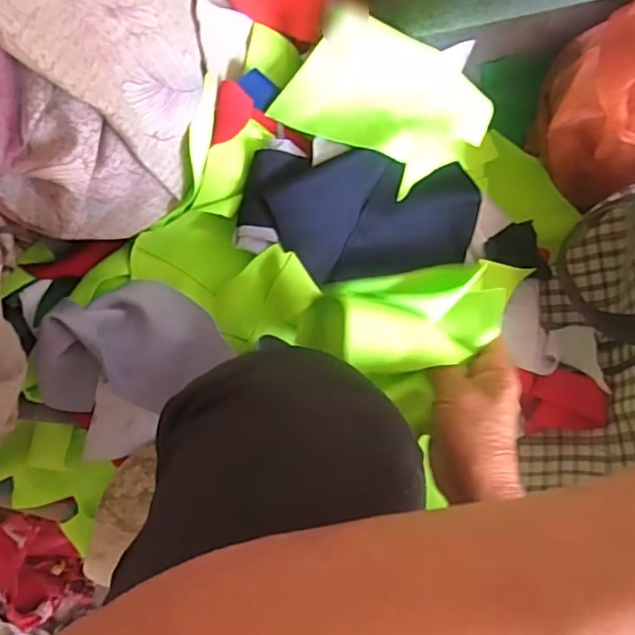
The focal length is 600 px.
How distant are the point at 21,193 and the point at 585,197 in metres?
0.553

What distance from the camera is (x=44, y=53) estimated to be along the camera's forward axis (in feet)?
1.137

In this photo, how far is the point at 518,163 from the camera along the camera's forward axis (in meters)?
0.655

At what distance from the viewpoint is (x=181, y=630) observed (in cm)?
16.6

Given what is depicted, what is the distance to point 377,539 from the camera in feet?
0.594

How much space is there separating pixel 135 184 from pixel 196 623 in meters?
0.355

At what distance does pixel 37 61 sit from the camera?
1.136 ft

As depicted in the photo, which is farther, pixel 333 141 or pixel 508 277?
pixel 508 277

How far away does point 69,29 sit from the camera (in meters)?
0.364

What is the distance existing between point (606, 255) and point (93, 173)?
0.497 m

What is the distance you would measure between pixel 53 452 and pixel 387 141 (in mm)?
408

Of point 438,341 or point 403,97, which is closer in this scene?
point 438,341

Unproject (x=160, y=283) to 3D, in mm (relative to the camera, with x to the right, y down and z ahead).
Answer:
(-133, -29, 506)

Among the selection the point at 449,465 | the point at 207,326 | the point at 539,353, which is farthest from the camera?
the point at 539,353

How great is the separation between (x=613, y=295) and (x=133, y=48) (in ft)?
1.619

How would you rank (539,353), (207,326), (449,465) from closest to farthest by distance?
(449,465)
(207,326)
(539,353)

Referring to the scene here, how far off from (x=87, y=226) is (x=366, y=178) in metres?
0.243

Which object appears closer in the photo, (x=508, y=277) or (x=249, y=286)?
(x=249, y=286)

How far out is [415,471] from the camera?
0.763 feet

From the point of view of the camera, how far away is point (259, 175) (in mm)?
507

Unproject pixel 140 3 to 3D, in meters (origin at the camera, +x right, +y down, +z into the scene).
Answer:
(-0.118, -0.209, 0.396)

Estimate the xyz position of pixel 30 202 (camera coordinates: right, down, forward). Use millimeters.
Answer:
(-206, -82, 429)

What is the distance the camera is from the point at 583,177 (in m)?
0.641
